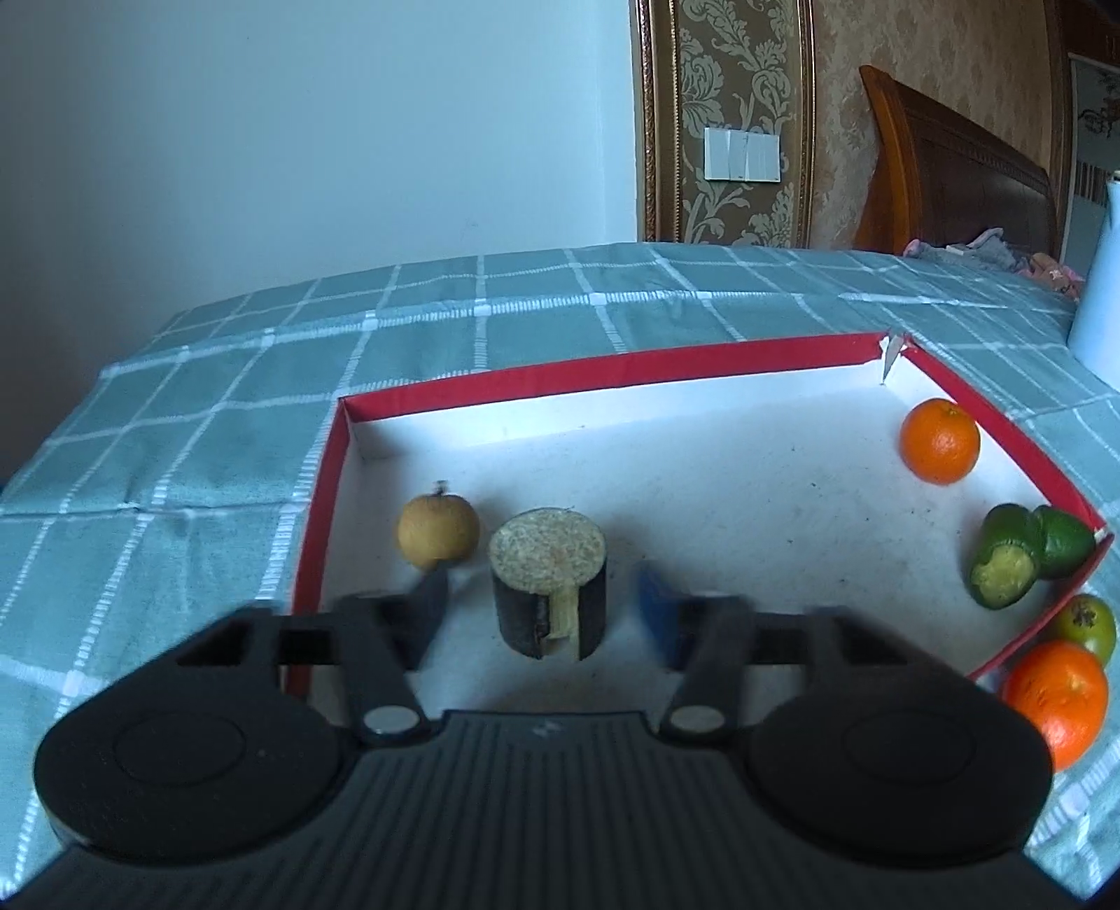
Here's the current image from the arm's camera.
how wide would u say the brown fruit @ (437, 526) is
=> 2.9 cm
Tell me the distance from the camera to the brown fruit @ (437, 526).
=> 16.7 cm
